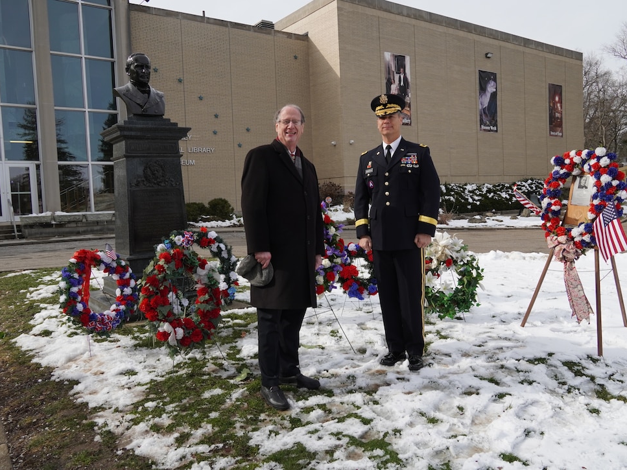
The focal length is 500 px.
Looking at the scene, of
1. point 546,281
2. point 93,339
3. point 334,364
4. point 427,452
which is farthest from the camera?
point 546,281

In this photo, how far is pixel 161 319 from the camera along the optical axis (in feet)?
13.1

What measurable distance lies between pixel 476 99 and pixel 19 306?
27784 mm

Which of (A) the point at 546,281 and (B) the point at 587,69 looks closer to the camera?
(A) the point at 546,281

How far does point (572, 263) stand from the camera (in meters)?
4.52

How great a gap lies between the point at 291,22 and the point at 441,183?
11543 millimetres

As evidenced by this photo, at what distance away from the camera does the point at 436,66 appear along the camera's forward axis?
27.0 metres

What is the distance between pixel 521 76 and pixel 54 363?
3323 centimetres

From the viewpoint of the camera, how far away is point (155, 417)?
309cm

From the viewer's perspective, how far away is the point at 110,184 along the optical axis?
20.3 meters

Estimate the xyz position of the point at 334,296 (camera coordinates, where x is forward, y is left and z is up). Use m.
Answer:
(6.38, -0.27, -0.79)

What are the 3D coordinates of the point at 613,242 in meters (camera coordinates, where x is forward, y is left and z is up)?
(4.14, -2.52, -0.07)

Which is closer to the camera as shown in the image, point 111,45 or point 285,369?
point 285,369

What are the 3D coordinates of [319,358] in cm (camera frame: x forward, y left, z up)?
(413, -5, -102)

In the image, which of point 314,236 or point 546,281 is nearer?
point 314,236

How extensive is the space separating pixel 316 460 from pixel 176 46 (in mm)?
21161

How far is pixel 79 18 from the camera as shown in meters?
19.4

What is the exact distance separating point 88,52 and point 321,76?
10.2 meters

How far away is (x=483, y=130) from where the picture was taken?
2945 centimetres

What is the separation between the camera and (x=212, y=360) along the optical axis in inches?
163

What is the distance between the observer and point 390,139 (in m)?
3.99

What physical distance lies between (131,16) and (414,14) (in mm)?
14094

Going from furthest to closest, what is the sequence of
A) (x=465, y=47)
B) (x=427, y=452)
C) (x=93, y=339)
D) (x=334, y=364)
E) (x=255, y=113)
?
(x=465, y=47)
(x=255, y=113)
(x=93, y=339)
(x=334, y=364)
(x=427, y=452)
